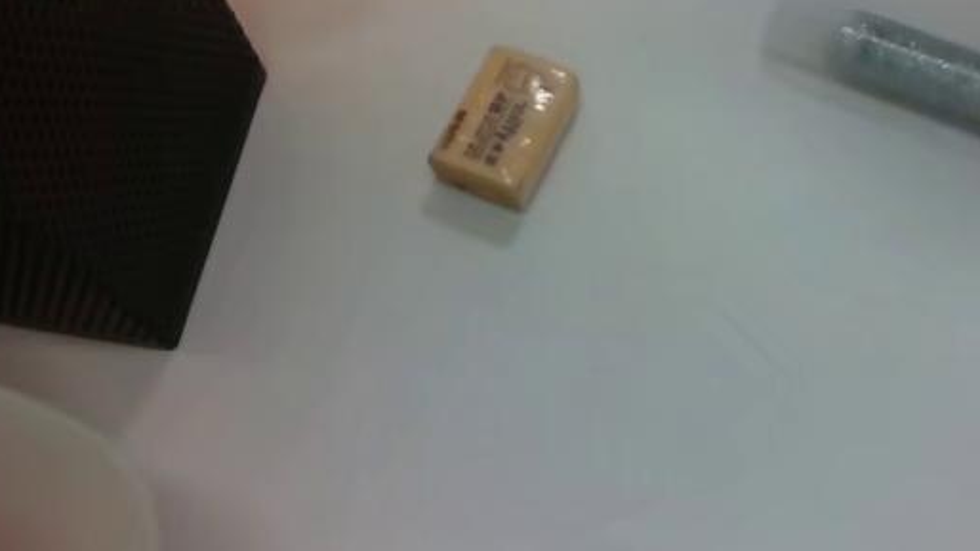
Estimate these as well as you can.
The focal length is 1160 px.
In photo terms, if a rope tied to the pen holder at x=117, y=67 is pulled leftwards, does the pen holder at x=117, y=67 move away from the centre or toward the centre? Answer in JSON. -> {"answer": "away from the centre"}
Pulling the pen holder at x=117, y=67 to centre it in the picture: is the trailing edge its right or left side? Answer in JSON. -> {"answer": "left"}
